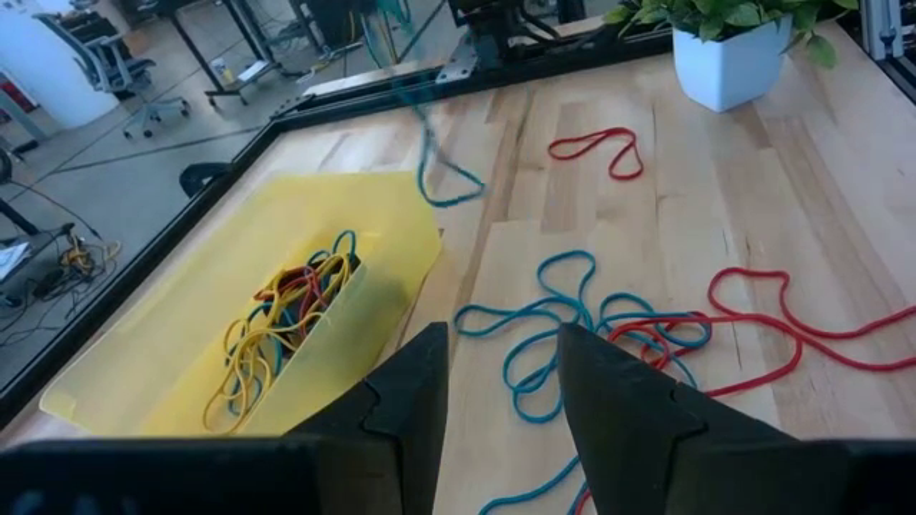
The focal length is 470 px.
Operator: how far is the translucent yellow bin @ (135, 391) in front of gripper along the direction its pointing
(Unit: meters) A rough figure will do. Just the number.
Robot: 0.20
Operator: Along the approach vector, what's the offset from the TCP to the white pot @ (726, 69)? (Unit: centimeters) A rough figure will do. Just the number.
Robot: 32
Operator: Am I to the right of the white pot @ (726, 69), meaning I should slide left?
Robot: no
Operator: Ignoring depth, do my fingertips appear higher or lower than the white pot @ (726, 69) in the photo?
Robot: lower
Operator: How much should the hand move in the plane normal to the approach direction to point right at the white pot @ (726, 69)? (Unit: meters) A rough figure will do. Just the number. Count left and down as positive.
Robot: -0.21, -0.08
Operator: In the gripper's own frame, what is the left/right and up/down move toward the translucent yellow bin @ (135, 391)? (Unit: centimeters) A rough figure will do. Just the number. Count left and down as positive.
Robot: +26, +16
